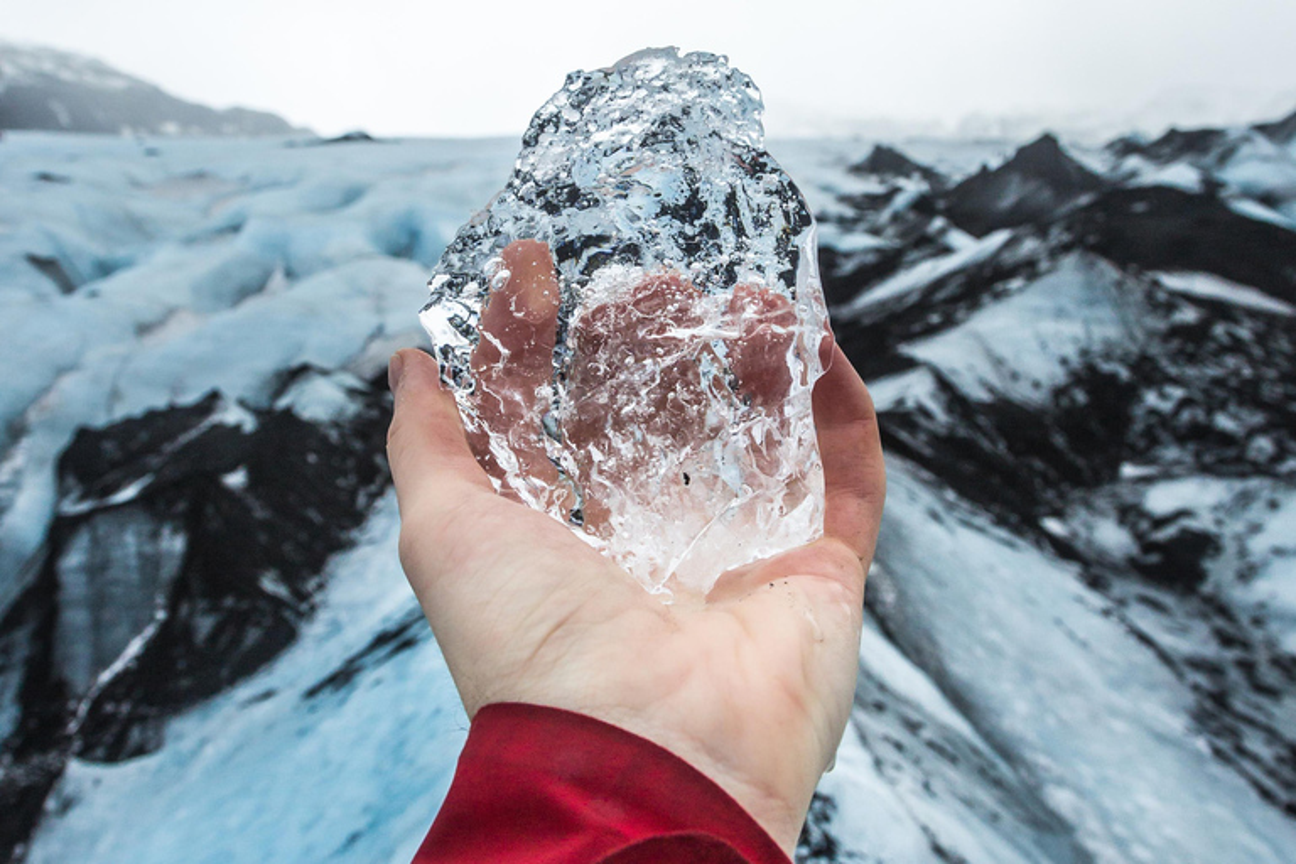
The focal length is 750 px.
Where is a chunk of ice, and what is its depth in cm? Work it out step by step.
Position in the image: (643, 323)
Edges: (618, 64), (669, 586)
Size in the image = sqrt((669 - 618)^2 + (586 - 64)^2) = 524 px
Actual size ≈ 12.0 cm
Depth = focal length * actual size / size in the image = 750 * 12.0 / 524 = 17.2 cm
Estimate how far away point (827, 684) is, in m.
0.133
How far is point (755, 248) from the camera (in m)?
0.176
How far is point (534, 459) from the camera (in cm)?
16.4
